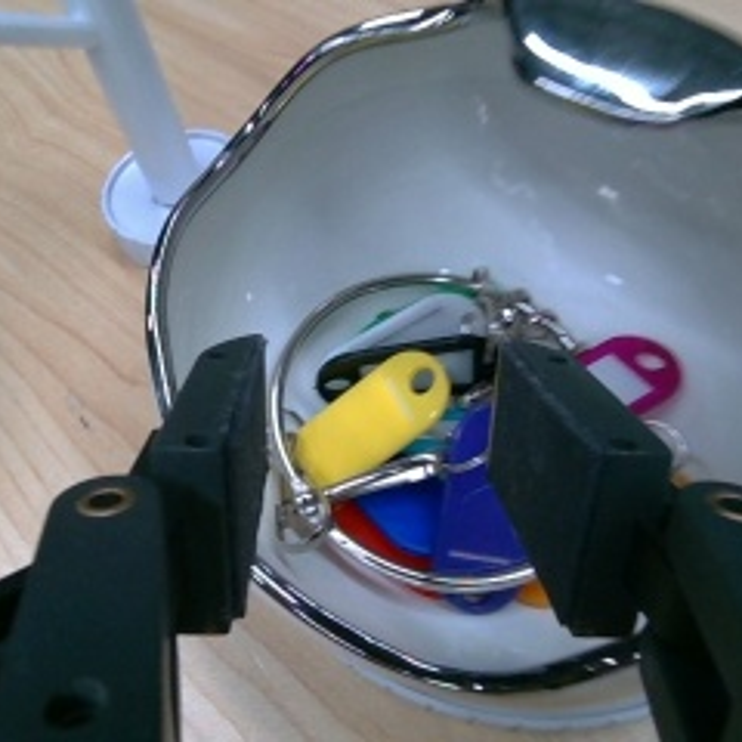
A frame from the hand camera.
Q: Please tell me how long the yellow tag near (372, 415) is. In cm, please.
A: 4.2cm end to end.
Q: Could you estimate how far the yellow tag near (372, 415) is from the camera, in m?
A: It's 0.159m away.
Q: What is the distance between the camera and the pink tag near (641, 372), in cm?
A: Maybe 16.5cm.
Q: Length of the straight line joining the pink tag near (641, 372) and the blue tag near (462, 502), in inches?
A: Straight line: 2.3in.
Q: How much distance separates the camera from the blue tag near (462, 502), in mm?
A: Somewhere near 148mm.
